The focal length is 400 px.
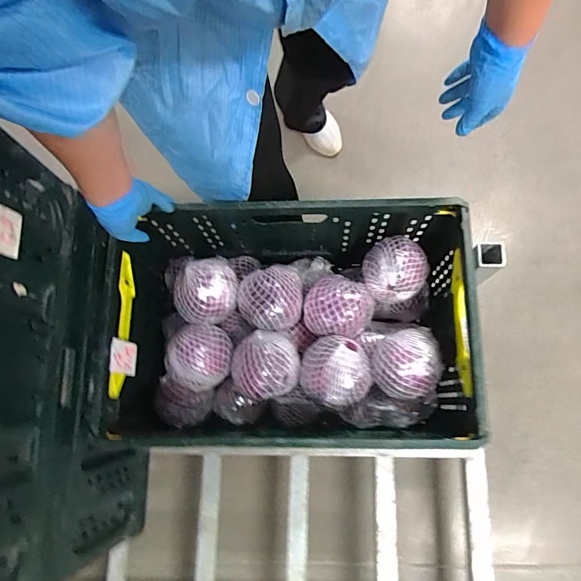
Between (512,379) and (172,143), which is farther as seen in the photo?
(512,379)

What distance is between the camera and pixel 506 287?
1078 mm

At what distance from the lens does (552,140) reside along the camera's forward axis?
1180 mm

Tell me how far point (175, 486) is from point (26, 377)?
1.981 feet

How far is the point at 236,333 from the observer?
0.82 meters

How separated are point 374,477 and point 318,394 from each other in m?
0.30

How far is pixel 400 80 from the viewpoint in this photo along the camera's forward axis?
4.213ft

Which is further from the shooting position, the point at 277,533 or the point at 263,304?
the point at 277,533

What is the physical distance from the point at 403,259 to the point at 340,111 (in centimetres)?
68.0

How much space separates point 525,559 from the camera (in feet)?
2.98

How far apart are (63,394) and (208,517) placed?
0.44 metres

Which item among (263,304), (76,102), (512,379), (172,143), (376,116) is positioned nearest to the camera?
(76,102)

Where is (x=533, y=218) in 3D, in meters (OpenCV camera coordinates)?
(0.687, -0.199, 1.125)

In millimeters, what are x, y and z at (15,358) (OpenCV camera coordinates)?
(-347, 88, 519)

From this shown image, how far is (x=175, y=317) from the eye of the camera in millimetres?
888

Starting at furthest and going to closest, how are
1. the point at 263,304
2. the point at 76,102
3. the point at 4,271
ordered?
the point at 263,304 → the point at 4,271 → the point at 76,102

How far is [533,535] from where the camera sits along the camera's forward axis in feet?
3.01

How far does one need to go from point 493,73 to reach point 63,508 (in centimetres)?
82.9

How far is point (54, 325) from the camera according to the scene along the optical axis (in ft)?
1.94

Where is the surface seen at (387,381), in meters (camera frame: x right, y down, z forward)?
(0.172, 0.161, 0.690)

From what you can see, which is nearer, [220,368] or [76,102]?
[76,102]

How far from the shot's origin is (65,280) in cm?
62.4

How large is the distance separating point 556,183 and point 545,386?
58.3 centimetres
